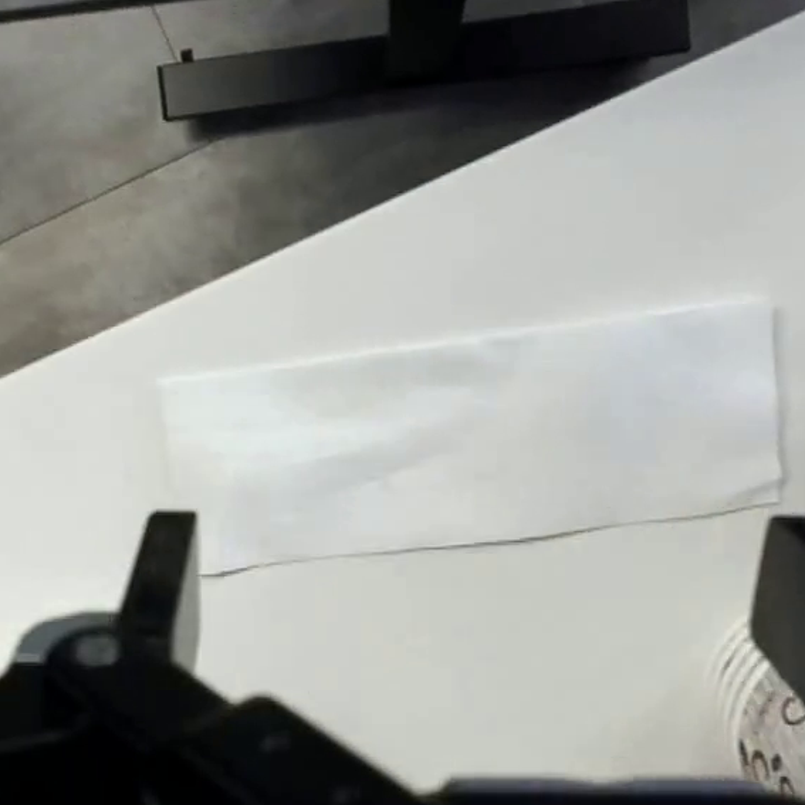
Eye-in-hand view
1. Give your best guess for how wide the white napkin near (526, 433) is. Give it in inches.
3.2in
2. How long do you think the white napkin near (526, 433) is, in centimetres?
Estimated 23.7cm.
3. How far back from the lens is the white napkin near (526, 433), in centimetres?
Estimated at 41.0cm.
